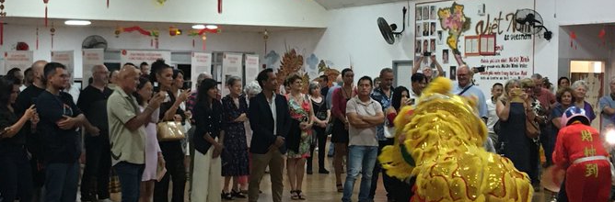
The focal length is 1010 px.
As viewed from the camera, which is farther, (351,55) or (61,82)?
(351,55)

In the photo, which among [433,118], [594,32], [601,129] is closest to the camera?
[433,118]

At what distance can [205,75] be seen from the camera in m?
10.6

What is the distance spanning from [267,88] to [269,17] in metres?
12.6

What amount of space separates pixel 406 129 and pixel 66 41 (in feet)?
54.6

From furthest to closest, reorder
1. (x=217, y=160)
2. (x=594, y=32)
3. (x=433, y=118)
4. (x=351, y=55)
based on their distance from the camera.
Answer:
(x=351, y=55) > (x=594, y=32) > (x=217, y=160) > (x=433, y=118)

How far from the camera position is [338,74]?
19.2m

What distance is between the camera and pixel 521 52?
17159mm

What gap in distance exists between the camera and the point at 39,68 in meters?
7.91

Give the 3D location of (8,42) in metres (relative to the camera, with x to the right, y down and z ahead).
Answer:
(-6.40, -1.25, 21.73)

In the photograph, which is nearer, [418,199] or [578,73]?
[418,199]

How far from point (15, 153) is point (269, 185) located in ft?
18.5

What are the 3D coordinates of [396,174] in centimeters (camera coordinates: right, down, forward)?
(68, 57, 765)

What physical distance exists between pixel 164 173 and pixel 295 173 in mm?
3340

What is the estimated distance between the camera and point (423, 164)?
683 centimetres

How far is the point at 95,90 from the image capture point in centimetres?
837

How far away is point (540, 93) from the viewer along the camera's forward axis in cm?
1215

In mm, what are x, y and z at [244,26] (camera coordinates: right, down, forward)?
(-1371, -1631, 21985)

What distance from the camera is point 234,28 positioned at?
2294 centimetres

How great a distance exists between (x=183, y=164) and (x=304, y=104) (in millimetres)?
2725

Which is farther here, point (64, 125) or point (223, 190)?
point (223, 190)

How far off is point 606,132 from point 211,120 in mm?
3429

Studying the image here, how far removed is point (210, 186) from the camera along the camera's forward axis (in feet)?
31.2
